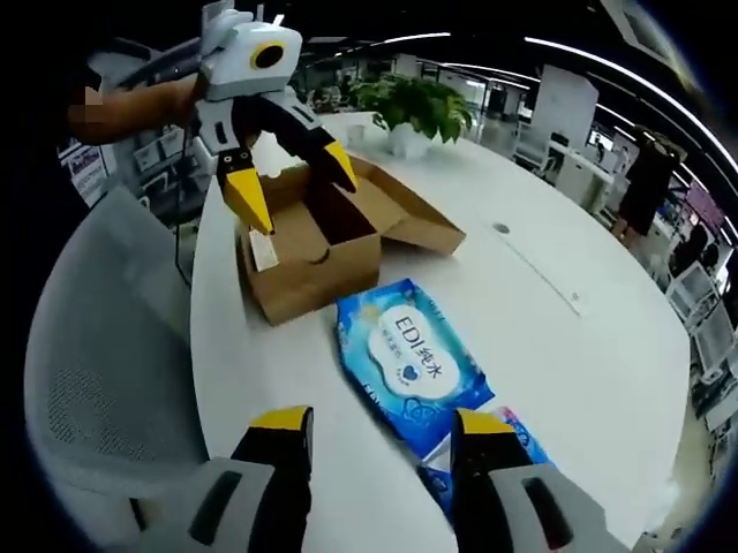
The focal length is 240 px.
Camera-wise, the potted plant at (x=409, y=106) or the spot at pixel (x=293, y=108), which is closer?
the spot at pixel (x=293, y=108)
Now find how far the potted plant at (x=409, y=106) is from the pack at (x=404, y=360).
679 mm
Please compare the spot at pixel (x=564, y=364) and the open box at (x=311, y=248) and say which is nearer to the camera.
the spot at pixel (x=564, y=364)
Can you tell how far the pack at (x=404, y=360) is from the camera?
236 mm
How far from the camera would you say the spot at pixel (x=223, y=377) is?
237 mm
What's the depth to the spot at pixel (x=480, y=396)?
206 mm
Distance from the open box at (x=311, y=248) to the spot at pixel (x=223, y=377)?
240 mm
